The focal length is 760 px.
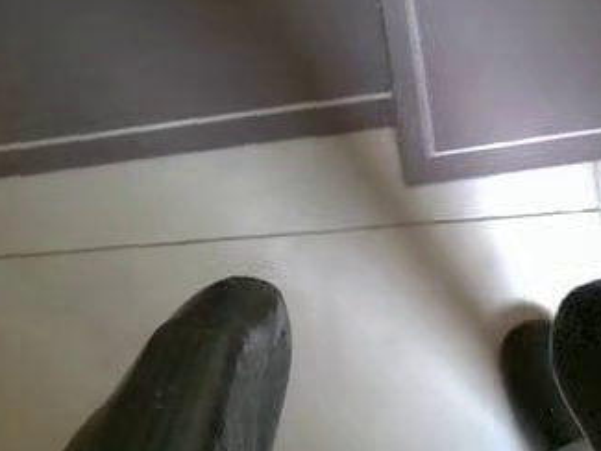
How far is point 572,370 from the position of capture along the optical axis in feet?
0.315

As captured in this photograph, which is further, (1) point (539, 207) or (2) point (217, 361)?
(1) point (539, 207)

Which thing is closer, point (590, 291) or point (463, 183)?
point (590, 291)

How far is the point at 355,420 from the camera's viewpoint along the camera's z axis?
2.150ft

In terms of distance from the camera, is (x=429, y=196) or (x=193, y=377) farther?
(x=429, y=196)

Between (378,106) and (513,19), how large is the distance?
0.458 ft

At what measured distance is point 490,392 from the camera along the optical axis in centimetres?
63.6

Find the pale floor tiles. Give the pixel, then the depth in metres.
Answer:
(152, 280), 0.707 metres

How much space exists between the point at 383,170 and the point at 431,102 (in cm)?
7.3

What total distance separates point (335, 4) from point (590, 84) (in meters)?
0.235

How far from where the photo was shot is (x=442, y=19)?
65.3 cm

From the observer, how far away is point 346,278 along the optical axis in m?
0.665

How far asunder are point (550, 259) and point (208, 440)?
61.2cm

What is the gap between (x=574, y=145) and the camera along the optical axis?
63.3cm

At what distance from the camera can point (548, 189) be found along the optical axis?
2.090ft

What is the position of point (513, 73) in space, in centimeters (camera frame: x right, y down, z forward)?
(18.5, -13.4, 64.1)

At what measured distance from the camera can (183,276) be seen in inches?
27.45

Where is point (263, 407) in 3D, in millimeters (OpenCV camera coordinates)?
(-4, 21, 85)
